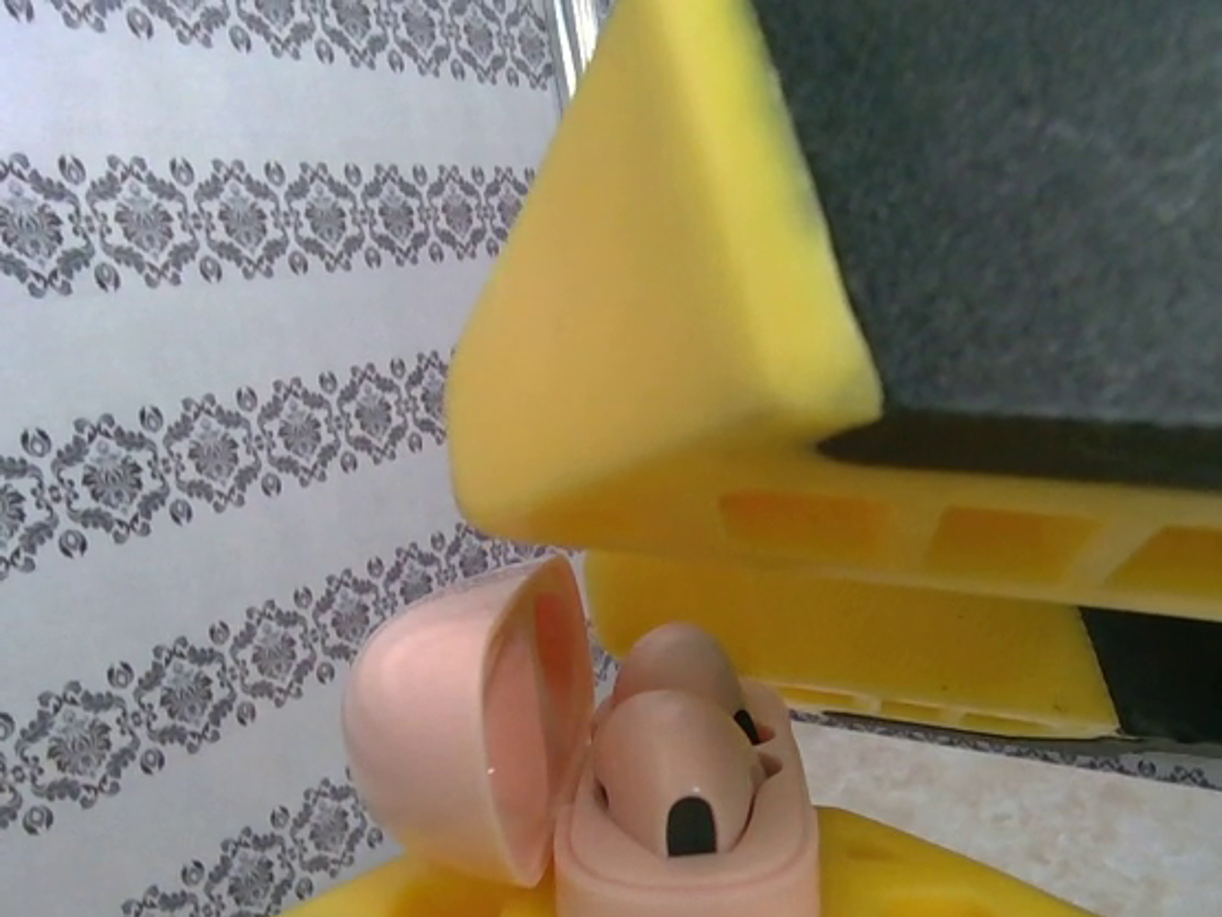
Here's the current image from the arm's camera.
> To get to the pale pink earbud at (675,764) in this view, which way must the case lid slide, left or right?
[A] left [B] right
B
> Is the pale pink earbud over 3 centimetres wide?
[A] Yes [B] No
B
